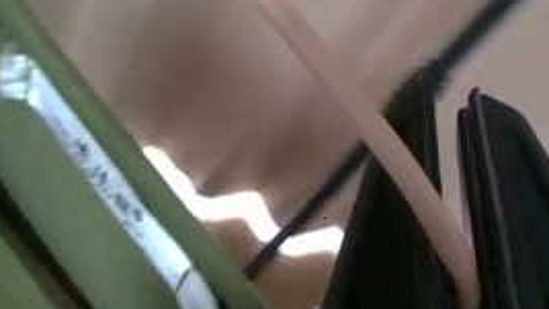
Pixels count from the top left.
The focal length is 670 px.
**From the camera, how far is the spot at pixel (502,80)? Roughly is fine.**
roughly 97 centimetres

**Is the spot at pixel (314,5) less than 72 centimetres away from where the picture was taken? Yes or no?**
no

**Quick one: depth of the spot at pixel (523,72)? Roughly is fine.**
roughly 95 centimetres

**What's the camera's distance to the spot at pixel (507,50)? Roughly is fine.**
roughly 91 centimetres

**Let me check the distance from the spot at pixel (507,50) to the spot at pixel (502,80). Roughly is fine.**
roughly 7 centimetres

